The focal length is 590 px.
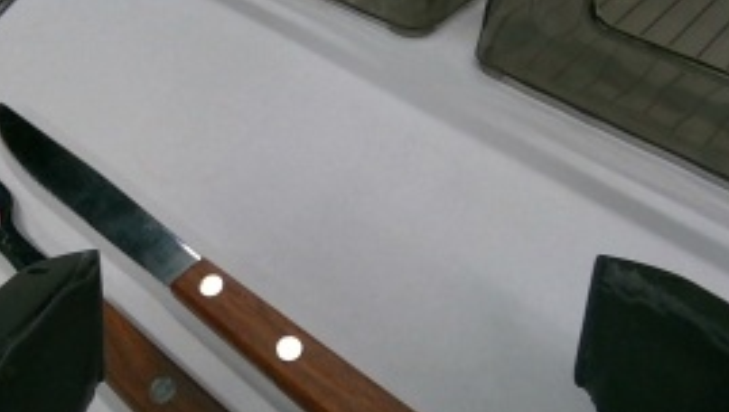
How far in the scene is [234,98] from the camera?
0.205 m

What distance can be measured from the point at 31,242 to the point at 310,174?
0.085 meters

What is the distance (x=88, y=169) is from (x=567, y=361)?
0.477 feet

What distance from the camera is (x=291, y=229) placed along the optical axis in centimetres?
16.8

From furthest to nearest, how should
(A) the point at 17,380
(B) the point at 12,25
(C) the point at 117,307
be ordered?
(B) the point at 12,25 > (C) the point at 117,307 > (A) the point at 17,380

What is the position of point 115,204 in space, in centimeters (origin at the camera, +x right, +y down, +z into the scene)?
(-7.3, -0.1, 16.6)

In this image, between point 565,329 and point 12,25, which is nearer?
point 565,329

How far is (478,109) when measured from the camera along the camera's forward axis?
206mm

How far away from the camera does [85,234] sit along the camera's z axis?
0.162 meters

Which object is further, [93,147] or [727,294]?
[93,147]

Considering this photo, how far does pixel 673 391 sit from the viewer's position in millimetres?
80

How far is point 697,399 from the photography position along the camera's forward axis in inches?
2.99

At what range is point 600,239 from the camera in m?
0.171

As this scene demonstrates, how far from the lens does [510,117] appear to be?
0.670ft

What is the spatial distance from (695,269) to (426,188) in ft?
0.238

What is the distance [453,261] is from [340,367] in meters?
0.048

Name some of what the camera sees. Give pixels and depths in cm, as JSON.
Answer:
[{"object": "knife", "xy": [277, 345], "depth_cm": 13.3}]

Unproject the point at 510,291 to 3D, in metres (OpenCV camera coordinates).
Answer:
(0.037, 0.022, 0.158)
